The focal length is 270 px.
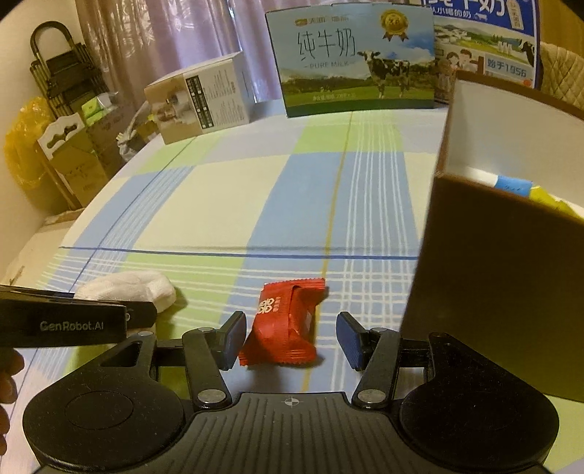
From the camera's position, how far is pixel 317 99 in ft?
1.351

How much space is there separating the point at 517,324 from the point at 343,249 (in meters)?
0.147

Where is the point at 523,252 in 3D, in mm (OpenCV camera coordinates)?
(73, 0, 63)

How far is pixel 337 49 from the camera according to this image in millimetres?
341

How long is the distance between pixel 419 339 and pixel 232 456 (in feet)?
0.398

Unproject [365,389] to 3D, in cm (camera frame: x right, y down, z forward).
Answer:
(1.9, 3.4, 6.0)

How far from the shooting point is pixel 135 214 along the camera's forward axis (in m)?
0.320

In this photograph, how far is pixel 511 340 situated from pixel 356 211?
0.582ft

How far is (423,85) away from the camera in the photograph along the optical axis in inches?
14.46

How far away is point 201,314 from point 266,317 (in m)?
0.064

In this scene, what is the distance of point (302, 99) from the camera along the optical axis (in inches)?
16.26

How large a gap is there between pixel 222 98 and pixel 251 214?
291 millimetres

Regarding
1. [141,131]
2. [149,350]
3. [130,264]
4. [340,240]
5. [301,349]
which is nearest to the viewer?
[149,350]

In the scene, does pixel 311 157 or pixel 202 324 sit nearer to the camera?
pixel 202 324

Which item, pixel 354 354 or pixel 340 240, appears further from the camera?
pixel 340 240

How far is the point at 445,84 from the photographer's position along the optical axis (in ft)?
1.261

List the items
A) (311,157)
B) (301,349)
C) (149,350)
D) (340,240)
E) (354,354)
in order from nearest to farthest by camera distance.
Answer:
(149,350) → (354,354) → (301,349) → (340,240) → (311,157)

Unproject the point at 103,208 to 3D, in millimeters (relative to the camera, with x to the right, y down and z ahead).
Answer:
(-299, -71, 359)

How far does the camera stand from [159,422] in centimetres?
4.5

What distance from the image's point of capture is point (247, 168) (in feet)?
1.102

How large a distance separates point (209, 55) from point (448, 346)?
62.35 inches

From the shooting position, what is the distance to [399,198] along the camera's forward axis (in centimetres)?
24.5
